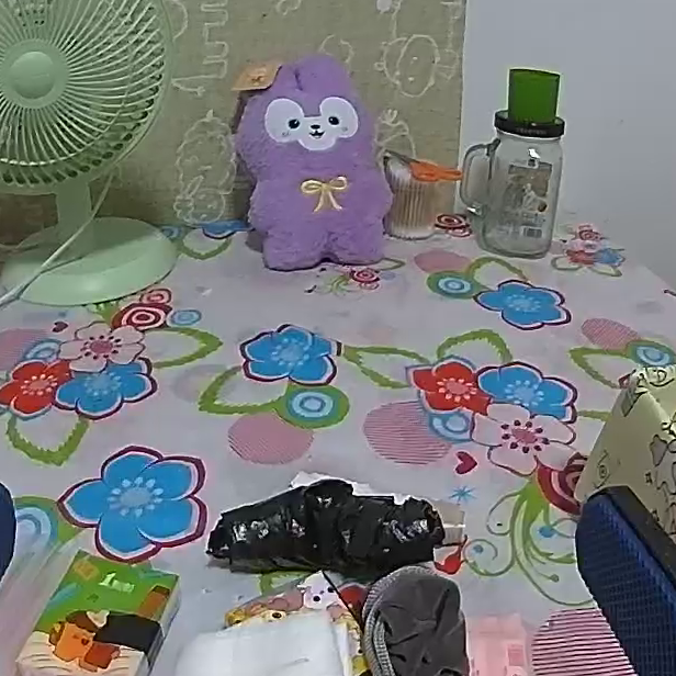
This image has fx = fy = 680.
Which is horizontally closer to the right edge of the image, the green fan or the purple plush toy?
the purple plush toy

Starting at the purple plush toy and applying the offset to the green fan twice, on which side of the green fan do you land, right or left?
left

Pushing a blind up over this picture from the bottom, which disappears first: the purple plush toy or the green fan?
the purple plush toy

